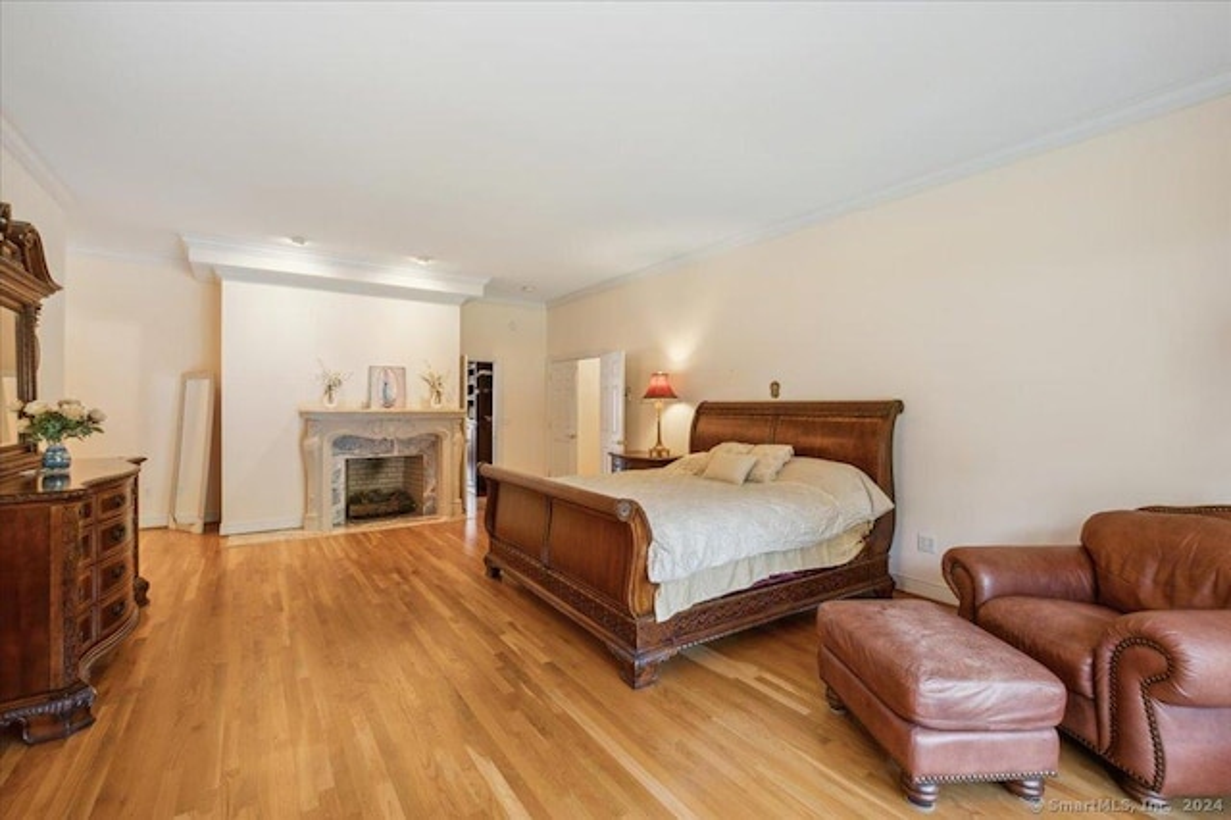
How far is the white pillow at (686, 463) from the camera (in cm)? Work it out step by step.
Edge pixels: (663, 469), (708, 458)
True span: about 37.7 cm
Span in the image = sqrt((708 - 663)^2 + (469 - 458)^2) = 46 px
Focal length: about 530 px
Distance from the camera = focal length * true span / span in the image = 530 * 37.7 / 46 = 434.4 cm
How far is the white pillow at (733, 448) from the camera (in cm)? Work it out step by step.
Edge pixels: (709, 449), (752, 448)
True span: about 34.6 cm
Span in the image = sqrt((752 - 709)^2 + (449 - 448)^2) = 43 px
Distance from the camera = focal length * true span / span in the image = 530 * 34.6 / 43 = 426.5 cm
